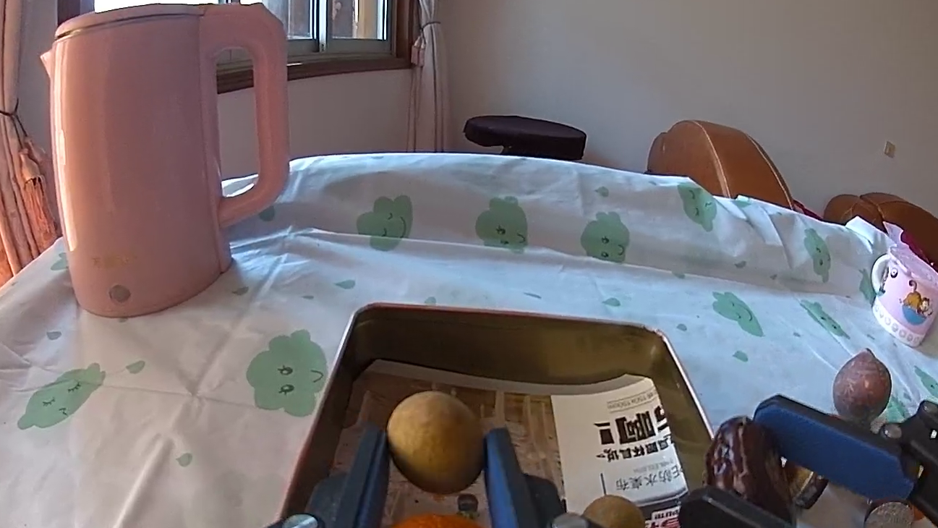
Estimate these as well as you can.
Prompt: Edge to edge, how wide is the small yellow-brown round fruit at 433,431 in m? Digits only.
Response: 0.024

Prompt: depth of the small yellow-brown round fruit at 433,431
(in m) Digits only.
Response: 0.110

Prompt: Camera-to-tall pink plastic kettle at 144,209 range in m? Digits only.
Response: 0.240

